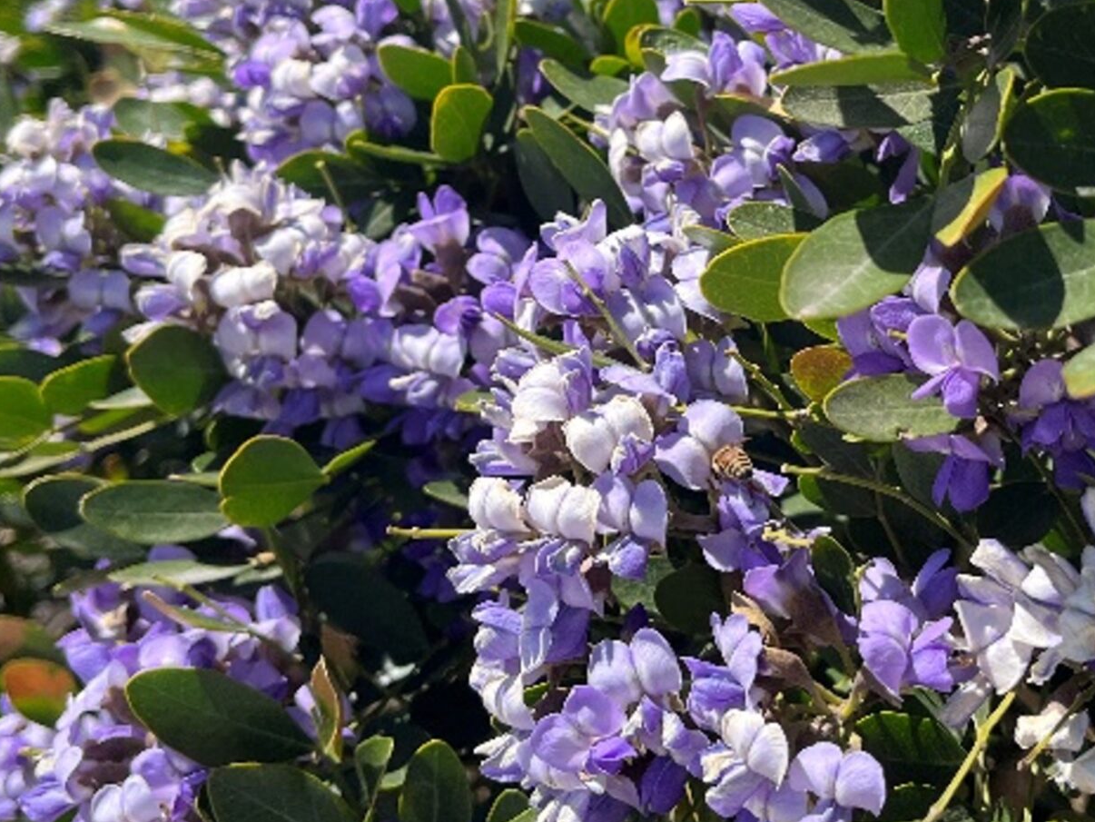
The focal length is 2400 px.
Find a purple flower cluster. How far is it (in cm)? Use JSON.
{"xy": [614, 547], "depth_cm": 48.6}
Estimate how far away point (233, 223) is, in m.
0.623
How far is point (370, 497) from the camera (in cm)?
65.9
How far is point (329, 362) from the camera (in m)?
0.615
